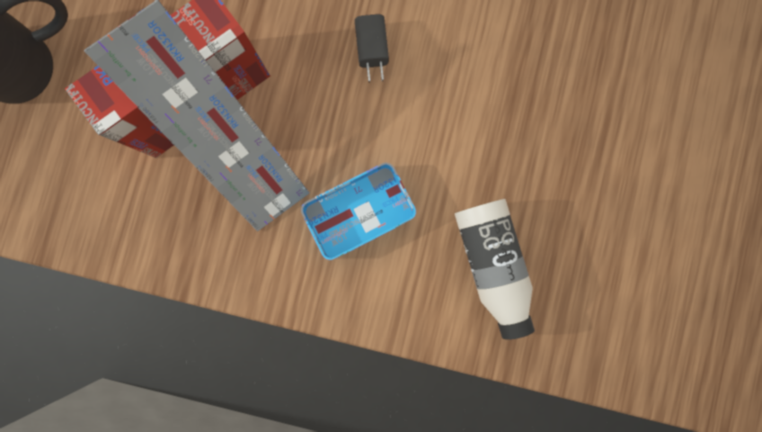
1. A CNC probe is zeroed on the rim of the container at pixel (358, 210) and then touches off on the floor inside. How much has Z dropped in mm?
22 mm
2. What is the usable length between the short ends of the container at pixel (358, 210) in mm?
91 mm
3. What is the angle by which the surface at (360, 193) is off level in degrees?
0°
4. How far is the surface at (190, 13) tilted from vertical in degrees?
90°
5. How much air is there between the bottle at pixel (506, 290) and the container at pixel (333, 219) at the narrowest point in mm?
36 mm
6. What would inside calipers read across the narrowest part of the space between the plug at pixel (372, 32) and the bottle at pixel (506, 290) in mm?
144 mm
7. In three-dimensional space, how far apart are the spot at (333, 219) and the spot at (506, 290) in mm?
171 mm
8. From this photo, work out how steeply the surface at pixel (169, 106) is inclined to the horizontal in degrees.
41°
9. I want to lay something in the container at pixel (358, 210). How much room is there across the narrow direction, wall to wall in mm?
55 mm
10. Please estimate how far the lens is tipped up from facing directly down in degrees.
4°
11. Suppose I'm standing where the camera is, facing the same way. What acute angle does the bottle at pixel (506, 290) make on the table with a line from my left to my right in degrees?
74°
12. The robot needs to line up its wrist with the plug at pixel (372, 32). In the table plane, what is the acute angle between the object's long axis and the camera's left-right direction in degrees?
84°
